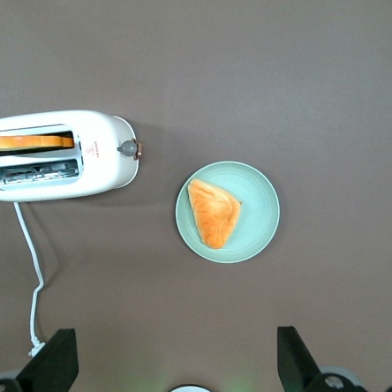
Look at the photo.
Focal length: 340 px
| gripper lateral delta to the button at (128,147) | 10 cm to the left. |
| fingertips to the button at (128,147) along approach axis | 38 cm. |
